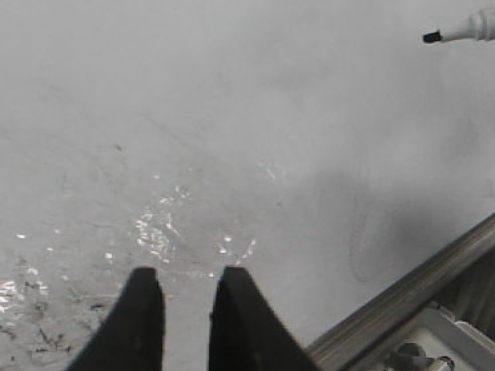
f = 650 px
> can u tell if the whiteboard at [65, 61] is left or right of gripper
From the hand's current position, the whiteboard at [65, 61] is to the left.
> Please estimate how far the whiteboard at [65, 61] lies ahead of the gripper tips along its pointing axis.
The approach depth from the fingertips to the whiteboard at [65, 61] is about 182 millimeters.
